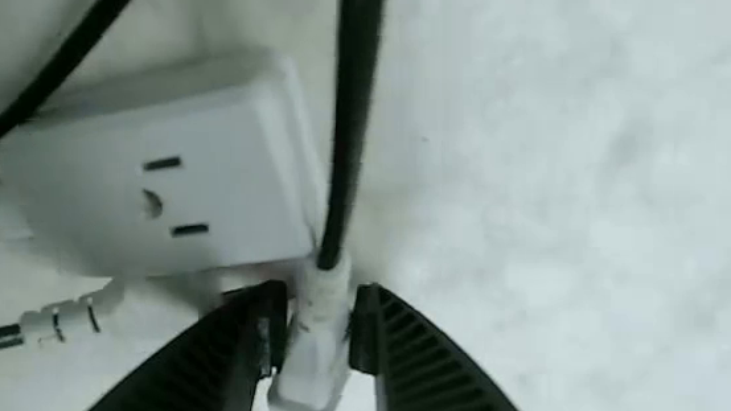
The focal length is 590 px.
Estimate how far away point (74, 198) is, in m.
0.10
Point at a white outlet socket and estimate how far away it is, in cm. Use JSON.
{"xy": [156, 193], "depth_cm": 9.2}
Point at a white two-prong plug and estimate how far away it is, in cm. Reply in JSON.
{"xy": [312, 357], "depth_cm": 11.8}
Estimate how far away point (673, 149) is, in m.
0.10
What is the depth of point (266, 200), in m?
0.09
